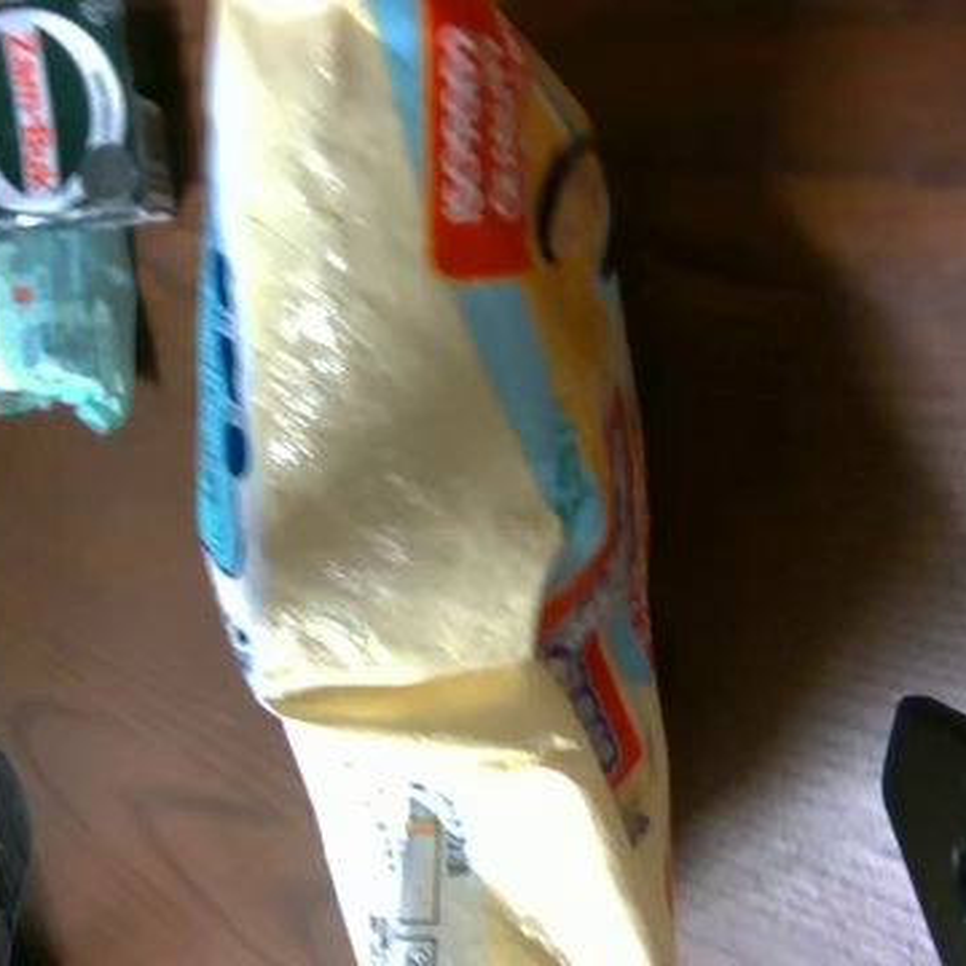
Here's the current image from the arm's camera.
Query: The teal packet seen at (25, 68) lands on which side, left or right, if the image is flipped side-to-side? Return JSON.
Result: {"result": "right"}
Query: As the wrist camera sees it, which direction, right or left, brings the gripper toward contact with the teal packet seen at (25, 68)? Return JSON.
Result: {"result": "left"}
